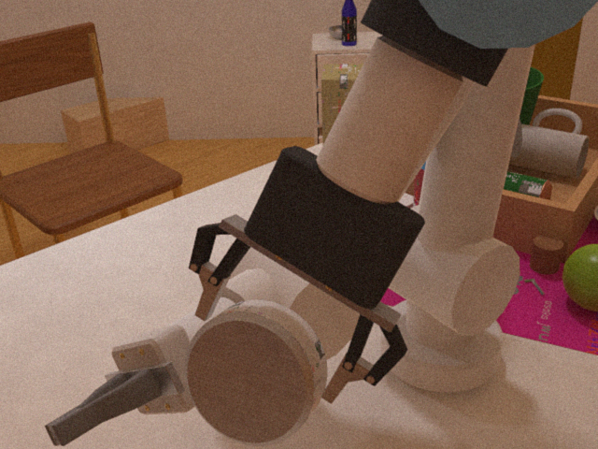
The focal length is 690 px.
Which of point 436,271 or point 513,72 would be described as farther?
point 436,271

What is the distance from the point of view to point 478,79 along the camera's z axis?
341mm

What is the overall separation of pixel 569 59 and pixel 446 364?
6.651 ft

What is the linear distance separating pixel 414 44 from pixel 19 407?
561 millimetres

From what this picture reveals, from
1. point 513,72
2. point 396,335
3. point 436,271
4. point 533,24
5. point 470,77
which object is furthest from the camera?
point 436,271

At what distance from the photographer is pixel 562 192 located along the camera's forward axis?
103.0 cm

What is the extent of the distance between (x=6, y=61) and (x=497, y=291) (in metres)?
1.75

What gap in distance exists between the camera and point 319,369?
16.24 inches

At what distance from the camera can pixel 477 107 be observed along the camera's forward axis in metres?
0.58

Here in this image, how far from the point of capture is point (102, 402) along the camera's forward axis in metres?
0.48

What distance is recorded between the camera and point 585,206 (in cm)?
89.2

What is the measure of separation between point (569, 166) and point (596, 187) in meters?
0.12

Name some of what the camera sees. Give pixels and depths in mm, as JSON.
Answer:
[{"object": "mug", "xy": [553, 147], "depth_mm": 1045}, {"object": "cylinder", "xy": [546, 254], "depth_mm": 839}, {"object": "can", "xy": [256, 372], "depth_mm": 410}]

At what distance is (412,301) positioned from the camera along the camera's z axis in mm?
678

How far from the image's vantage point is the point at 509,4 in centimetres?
31.0

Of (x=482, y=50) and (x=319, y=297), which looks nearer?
(x=482, y=50)

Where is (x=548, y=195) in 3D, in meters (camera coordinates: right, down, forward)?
(0.347, -0.041, 0.961)

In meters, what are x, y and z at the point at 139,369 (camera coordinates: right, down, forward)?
(-0.117, 0.107, 0.510)
